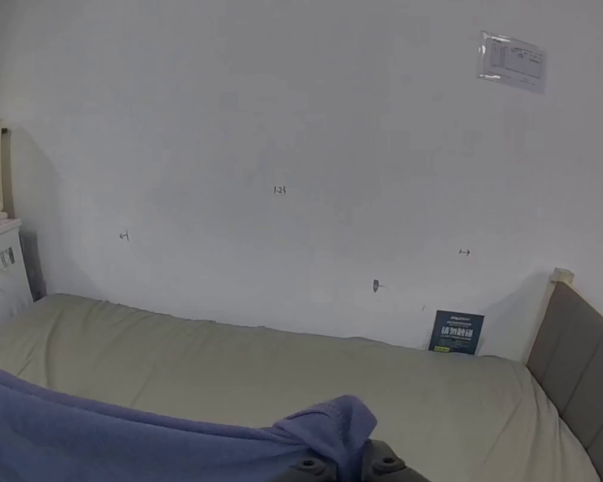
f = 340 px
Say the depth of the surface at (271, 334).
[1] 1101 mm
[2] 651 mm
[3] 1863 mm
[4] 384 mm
1
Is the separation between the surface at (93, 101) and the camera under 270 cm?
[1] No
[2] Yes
2
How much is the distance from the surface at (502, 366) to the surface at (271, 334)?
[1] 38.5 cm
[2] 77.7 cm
2
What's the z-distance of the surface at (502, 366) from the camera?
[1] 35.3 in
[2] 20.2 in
1
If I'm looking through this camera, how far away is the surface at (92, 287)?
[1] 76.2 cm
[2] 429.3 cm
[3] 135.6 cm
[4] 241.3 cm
3
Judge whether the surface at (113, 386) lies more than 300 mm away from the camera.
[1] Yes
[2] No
1
